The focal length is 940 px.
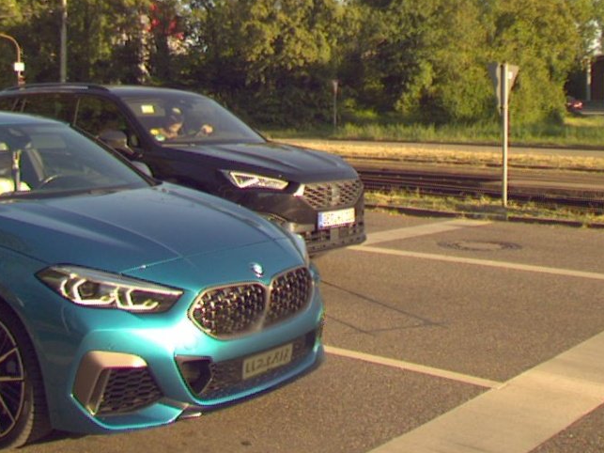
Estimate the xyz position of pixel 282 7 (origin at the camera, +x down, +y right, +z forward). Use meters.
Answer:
(-12.11, -1.14, 52.52)

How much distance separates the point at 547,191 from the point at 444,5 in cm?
3616

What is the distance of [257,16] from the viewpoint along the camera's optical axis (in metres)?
49.9

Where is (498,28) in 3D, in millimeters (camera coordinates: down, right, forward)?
(-13306, 13532, 64696)

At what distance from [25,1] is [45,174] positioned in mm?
66946

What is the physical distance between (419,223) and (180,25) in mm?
51692

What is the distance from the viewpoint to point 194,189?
528 centimetres

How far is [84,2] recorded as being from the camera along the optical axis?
64428 millimetres

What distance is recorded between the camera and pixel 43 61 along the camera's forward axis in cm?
6561

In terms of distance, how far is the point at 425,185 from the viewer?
18559mm

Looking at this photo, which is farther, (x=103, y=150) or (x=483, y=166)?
(x=483, y=166)

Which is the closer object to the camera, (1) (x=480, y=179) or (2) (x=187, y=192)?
(2) (x=187, y=192)

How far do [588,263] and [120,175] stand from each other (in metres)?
5.22

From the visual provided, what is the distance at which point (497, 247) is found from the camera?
10.1 meters

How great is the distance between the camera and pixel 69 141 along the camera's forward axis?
5.71m

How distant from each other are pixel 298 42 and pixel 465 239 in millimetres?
40182

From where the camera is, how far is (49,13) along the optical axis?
6533 centimetres

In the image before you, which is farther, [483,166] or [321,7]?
[321,7]

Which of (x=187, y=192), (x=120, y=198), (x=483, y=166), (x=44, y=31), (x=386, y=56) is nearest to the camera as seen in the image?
(x=120, y=198)

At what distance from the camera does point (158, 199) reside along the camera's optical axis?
187 inches

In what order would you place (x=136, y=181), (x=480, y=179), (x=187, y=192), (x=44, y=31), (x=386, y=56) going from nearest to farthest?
1. (x=187, y=192)
2. (x=136, y=181)
3. (x=480, y=179)
4. (x=386, y=56)
5. (x=44, y=31)

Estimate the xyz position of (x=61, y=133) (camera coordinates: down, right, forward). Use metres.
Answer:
(-0.55, -1.50, 5.75)

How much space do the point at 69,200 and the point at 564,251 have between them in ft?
21.0
